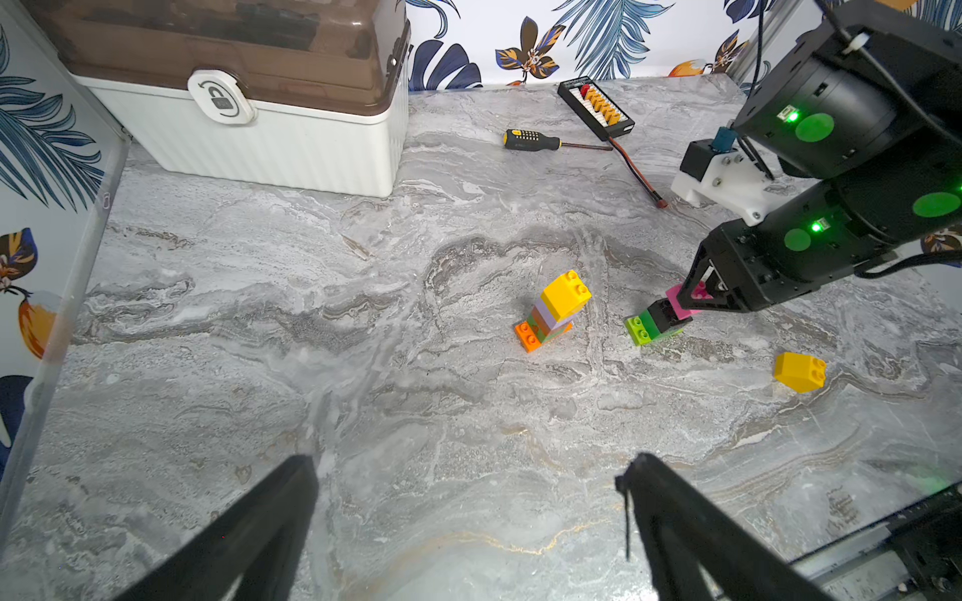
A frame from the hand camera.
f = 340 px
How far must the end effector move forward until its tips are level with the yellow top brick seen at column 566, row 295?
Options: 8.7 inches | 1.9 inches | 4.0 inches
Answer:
8.7 inches
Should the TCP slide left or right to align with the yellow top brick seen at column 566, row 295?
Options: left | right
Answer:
right
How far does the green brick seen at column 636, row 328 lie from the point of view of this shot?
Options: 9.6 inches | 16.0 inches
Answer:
16.0 inches
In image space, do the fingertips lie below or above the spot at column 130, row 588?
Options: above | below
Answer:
above
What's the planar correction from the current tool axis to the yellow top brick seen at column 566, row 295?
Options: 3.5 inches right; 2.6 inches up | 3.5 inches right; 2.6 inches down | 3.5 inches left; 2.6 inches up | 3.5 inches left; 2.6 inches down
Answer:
3.5 inches right; 2.6 inches down
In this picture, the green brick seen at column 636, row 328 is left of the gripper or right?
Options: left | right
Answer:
right
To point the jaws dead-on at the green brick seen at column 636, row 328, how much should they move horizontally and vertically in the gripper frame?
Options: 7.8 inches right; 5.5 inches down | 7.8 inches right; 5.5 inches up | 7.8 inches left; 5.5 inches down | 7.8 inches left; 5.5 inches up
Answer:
7.8 inches right; 5.5 inches down
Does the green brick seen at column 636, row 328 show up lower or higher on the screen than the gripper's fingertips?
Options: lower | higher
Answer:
higher
